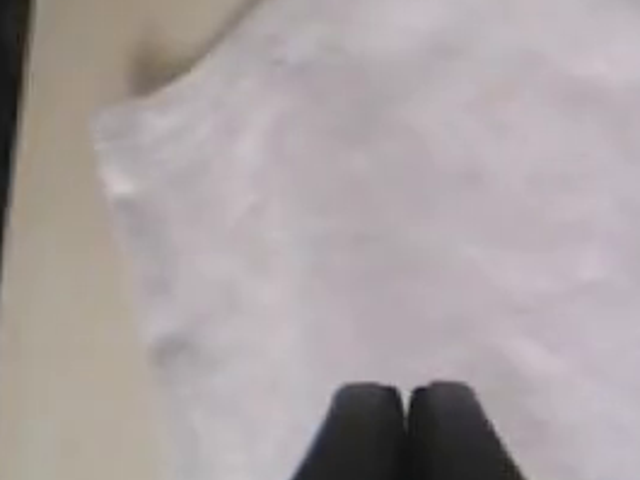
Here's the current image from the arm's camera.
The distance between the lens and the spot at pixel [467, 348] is 8.9 in.
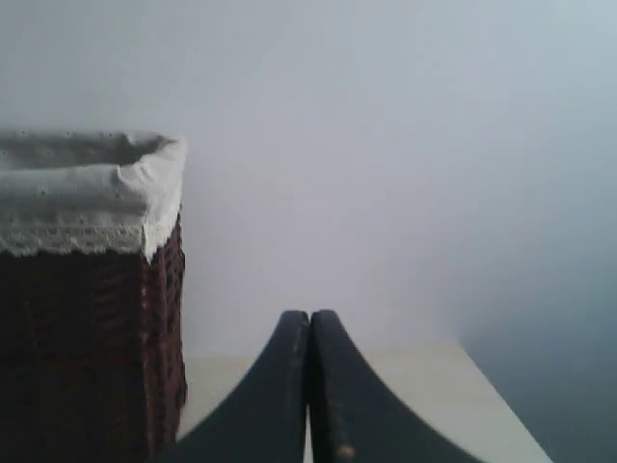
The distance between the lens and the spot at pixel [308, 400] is 4.0 in.
